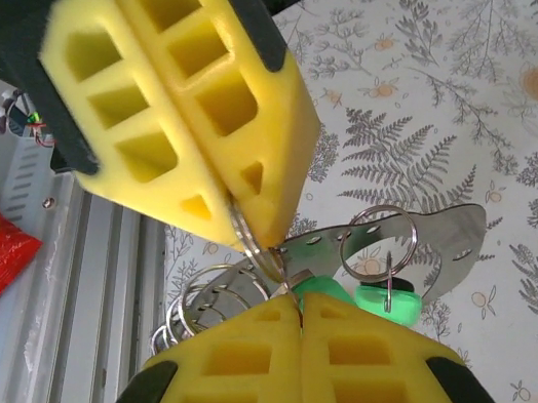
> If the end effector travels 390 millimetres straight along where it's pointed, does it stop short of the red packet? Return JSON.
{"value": false}
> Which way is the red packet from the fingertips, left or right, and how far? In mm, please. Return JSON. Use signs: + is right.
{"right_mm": -213}
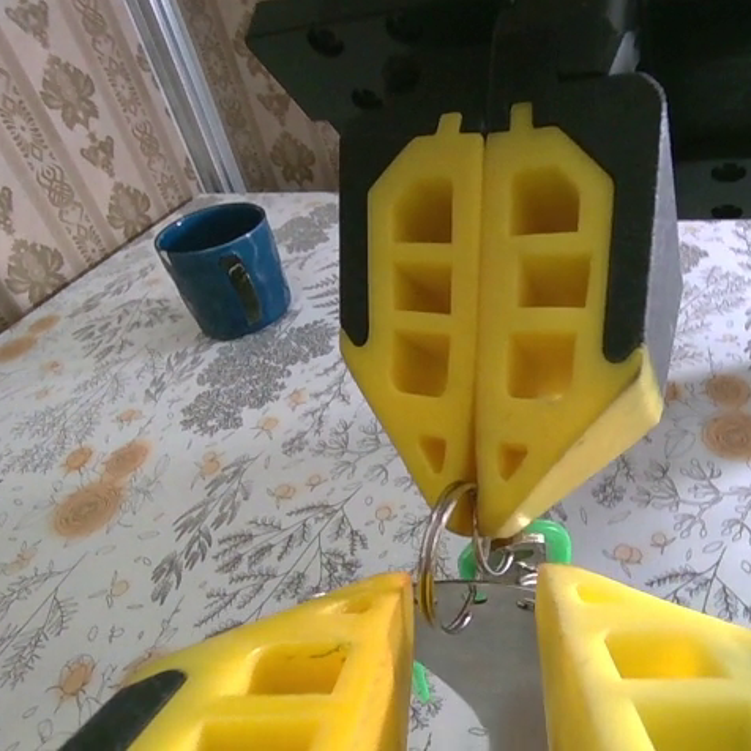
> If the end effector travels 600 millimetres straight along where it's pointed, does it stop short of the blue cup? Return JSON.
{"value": false}
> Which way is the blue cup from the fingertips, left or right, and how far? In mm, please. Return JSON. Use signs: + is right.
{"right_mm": -187}
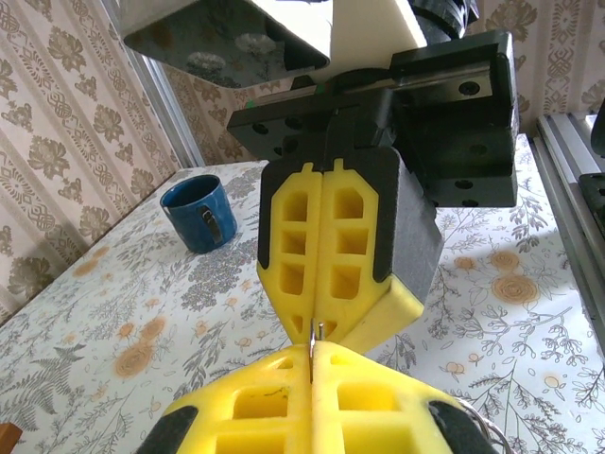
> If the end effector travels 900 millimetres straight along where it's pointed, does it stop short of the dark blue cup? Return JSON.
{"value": false}
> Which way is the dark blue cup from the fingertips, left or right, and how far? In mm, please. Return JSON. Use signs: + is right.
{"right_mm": -148}
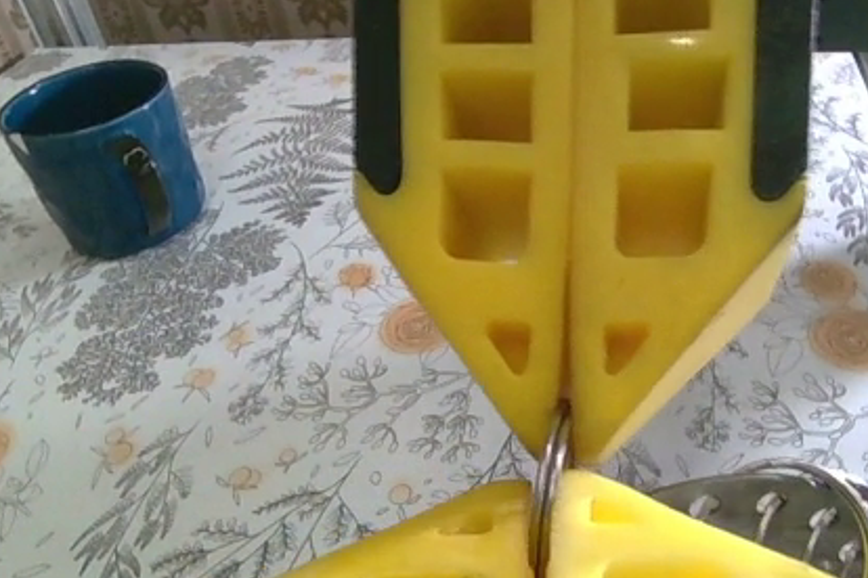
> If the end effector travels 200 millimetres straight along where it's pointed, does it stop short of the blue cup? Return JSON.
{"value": true}
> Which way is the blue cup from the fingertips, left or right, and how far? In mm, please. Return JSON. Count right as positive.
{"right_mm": -223}
